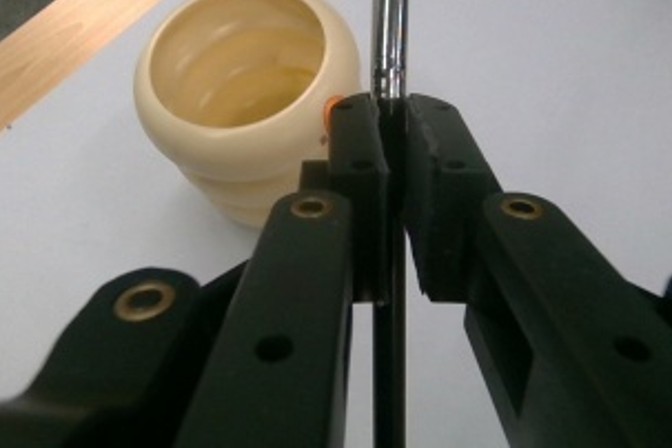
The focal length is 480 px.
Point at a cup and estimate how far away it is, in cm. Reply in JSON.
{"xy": [249, 58], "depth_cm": 26.3}
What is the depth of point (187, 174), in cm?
22.4
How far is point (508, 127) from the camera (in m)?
0.292
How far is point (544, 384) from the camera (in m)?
0.060
